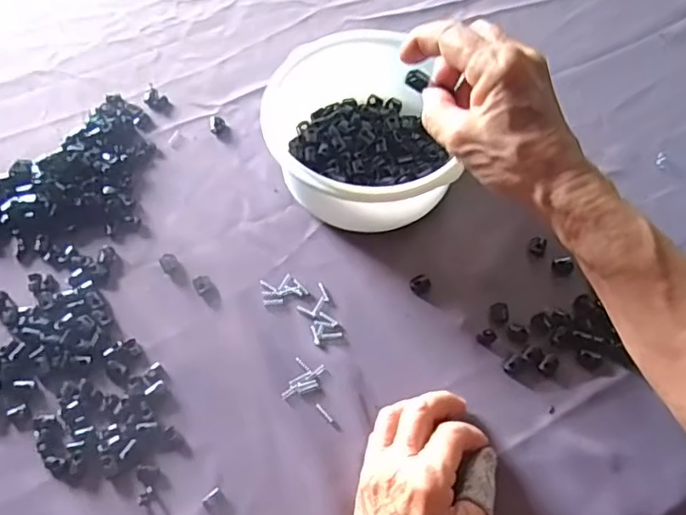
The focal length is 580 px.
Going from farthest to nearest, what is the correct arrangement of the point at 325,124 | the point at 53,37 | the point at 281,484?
the point at 53,37 > the point at 325,124 > the point at 281,484

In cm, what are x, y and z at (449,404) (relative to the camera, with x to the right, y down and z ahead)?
(7.1, 9.8, 38.7)

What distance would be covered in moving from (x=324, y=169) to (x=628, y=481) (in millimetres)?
320

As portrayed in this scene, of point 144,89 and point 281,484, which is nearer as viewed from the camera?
point 281,484

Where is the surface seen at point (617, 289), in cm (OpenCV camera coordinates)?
(14.3, 1.7, 30.0)

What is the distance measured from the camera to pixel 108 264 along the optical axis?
1.490ft

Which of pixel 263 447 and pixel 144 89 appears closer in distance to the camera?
pixel 263 447

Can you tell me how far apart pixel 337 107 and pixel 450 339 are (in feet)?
0.746

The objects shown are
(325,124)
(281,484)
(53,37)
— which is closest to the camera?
(281,484)

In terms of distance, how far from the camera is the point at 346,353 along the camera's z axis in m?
0.427

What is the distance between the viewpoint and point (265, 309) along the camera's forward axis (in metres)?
0.440

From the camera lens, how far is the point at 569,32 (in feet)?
1.896

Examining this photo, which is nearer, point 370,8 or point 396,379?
point 396,379

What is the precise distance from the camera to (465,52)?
311 mm

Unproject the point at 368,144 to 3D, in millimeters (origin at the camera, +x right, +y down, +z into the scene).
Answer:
(22, -96, 496)

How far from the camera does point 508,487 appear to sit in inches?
14.80

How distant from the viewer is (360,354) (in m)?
0.427

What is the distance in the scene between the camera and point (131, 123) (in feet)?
1.686

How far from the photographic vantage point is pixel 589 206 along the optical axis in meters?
0.292

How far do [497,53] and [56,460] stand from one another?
37.3cm

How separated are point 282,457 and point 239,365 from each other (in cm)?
7.2

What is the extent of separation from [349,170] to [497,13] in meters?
0.259

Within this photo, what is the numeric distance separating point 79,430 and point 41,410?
0.108ft
